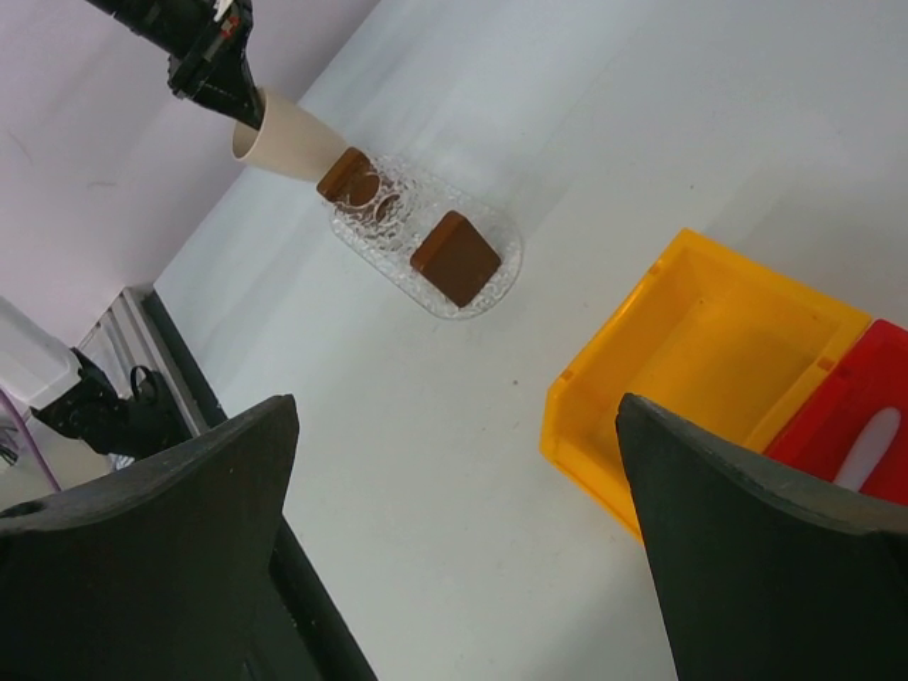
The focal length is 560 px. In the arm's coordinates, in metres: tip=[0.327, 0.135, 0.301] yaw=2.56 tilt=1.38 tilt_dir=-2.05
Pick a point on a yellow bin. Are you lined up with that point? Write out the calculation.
Yellow bin: at (720, 339)
Where the gripper would land if lowered vertically: (649, 536)
Gap right in the image: about 0.070 m
Gap up in the image: about 0.131 m
Image right, in the arm's axes = (cos(yaw), sin(yaw)) = (cos(2.56), sin(2.56)) = (-0.836, 0.549)
Image up, in the arm's axes = (-sin(yaw), cos(yaw)) = (-0.549, -0.836)
Move = gap right * image right + gap up * image up = 0.070 * (-0.836, 0.549) + 0.131 * (-0.549, -0.836) = (-0.130, -0.071) m
Goal = tip + move = (0.327, 0.135) + (-0.130, -0.071) = (0.197, 0.064) m
Distance to move = sqrt((-0.130)^2 + (-0.071)^2) = 0.148 m
Lined up (within 0.02 m)? 0.148 >= 0.02, so no
